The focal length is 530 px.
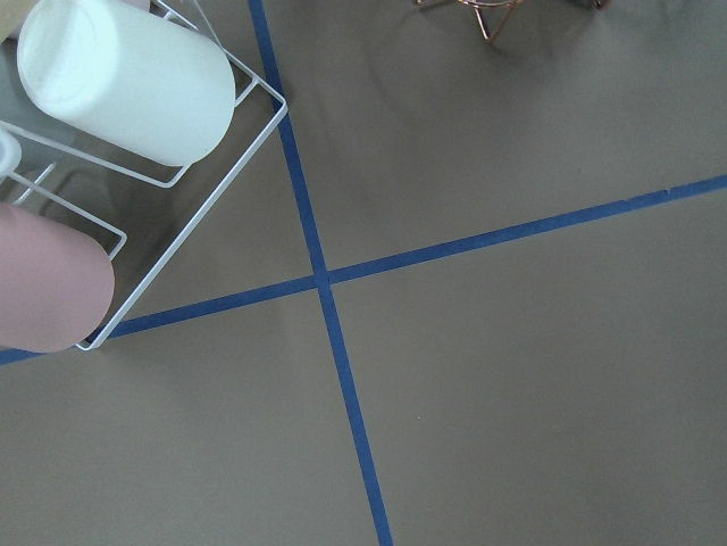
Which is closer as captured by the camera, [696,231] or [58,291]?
[58,291]

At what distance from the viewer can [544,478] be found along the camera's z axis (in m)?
0.39

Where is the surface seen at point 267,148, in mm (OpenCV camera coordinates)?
(-71, -94, 389)

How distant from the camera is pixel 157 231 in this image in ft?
1.27

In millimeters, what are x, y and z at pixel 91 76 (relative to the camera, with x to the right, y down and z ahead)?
(-120, -88, 232)

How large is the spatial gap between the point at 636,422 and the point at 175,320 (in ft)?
1.14

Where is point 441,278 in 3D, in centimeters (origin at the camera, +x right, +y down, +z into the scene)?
(5.7, 0.1, 39.1)

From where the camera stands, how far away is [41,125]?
0.898 feet

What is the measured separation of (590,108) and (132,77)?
317mm

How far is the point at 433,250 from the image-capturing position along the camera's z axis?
0.39 metres

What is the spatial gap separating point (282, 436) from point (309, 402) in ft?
0.10

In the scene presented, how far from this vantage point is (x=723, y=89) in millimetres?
398

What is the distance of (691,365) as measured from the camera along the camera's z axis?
39.4 centimetres

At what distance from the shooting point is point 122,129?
25.8 centimetres

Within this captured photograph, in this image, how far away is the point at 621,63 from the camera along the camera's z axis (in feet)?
1.30

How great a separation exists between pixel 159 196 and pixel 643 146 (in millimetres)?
361

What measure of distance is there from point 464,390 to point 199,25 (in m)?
0.33

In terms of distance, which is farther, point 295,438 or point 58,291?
point 295,438

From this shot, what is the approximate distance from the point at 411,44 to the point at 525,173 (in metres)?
0.13

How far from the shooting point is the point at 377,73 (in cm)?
39.2

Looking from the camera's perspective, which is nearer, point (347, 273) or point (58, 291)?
point (58, 291)
